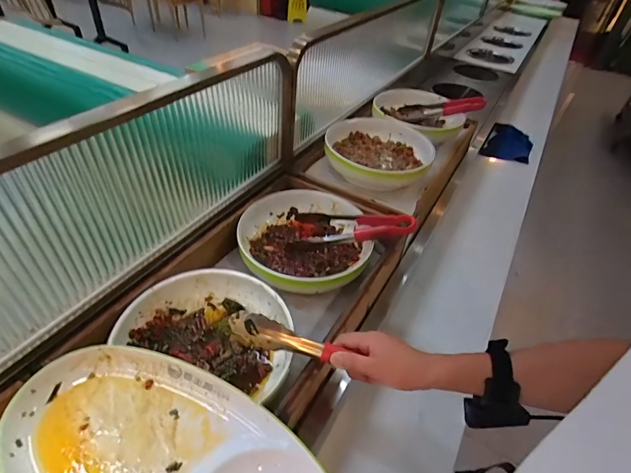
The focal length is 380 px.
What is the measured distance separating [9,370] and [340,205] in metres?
0.581

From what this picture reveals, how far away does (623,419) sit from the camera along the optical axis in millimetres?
404

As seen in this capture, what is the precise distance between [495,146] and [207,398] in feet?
4.478

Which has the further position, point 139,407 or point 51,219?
point 51,219

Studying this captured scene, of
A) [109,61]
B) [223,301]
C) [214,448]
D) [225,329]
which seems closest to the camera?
[214,448]

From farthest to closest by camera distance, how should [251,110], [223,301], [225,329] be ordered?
[251,110], [223,301], [225,329]

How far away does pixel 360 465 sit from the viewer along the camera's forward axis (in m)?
0.599

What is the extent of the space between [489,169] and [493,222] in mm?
212

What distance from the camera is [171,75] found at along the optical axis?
99.2 centimetres

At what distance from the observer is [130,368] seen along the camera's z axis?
452 mm

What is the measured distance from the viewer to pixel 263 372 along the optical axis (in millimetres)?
535

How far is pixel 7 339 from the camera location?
0.786m

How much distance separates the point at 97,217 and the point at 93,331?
0.526 meters

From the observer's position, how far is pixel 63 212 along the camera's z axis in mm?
836

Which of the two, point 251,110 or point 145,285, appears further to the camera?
point 251,110

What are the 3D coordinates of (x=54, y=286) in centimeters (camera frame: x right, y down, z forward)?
(-60.5, 11.5, 87.6)

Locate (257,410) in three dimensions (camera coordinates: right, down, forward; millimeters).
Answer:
(-65, 195, 424)

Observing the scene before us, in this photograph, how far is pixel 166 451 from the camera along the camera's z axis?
40.4 centimetres

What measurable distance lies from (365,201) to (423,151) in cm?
23.0

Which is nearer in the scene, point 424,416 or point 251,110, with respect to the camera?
point 424,416

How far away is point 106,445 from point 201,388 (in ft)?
0.348

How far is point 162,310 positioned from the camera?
583mm

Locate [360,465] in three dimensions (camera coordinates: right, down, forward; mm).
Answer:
(71, 361, 600)
